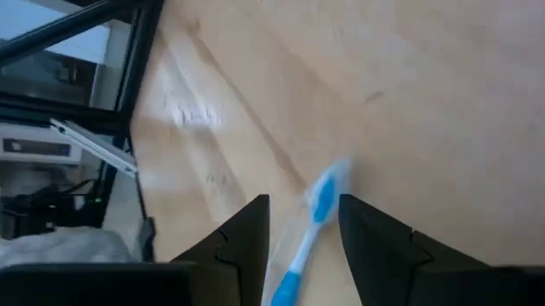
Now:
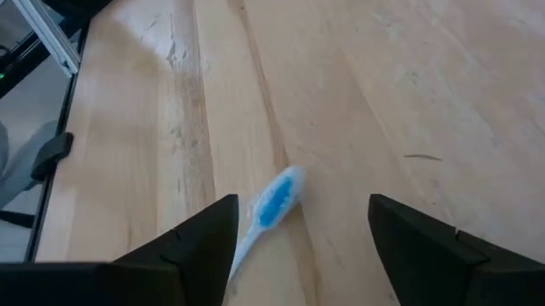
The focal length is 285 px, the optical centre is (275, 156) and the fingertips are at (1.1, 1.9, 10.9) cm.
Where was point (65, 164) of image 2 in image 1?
[157, 241]
